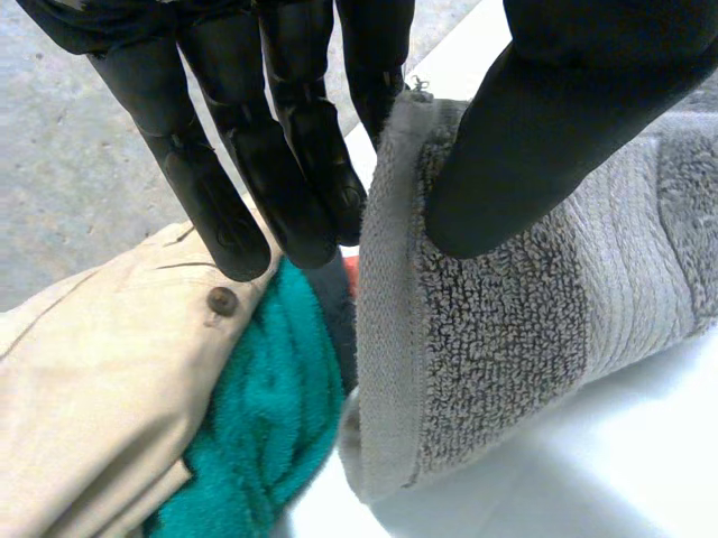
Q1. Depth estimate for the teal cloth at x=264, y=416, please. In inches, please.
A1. It's about 8.8 in away.

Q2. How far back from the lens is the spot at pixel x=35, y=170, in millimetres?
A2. Its depth is about 516 mm.

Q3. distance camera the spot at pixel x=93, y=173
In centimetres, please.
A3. 54.5 cm or so.

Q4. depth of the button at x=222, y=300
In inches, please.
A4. Roughly 8.9 in.

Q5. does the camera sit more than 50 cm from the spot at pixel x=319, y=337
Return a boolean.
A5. False

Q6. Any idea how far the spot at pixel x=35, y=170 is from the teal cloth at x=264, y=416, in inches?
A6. They're about 19.1 in apart.

